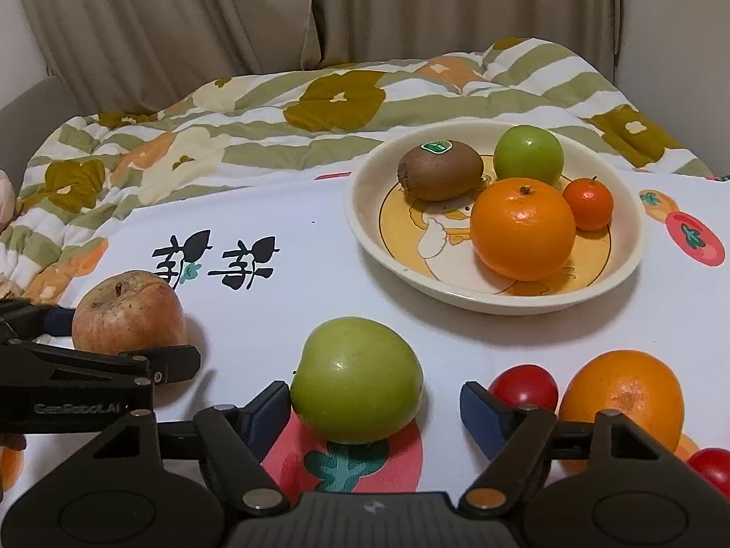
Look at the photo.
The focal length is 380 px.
Cropping slivers off the image's upper edge, which object is lost sooner, the kiwi or the small green fruit seen at column 356, row 388?
Options: the kiwi | the small green fruit
the kiwi
Which would a lidar pulse from the camera bounce back from sooner: the small green fruit seen at column 356, row 388 or the kiwi?
Options: the small green fruit | the kiwi
the small green fruit
Ranking the objects by how close they appear to the image's bottom edge, closest first, does the small green fruit seen at column 356, row 388 rank above the kiwi?
Options: no | yes
yes
First claim: the small green fruit seen at column 356, row 388 is nearer the camera than the kiwi. Second claim: the kiwi is nearer the camera than the small green fruit seen at column 356, row 388. Which is true, the first claim or the second claim?
Options: the second claim | the first claim
the first claim
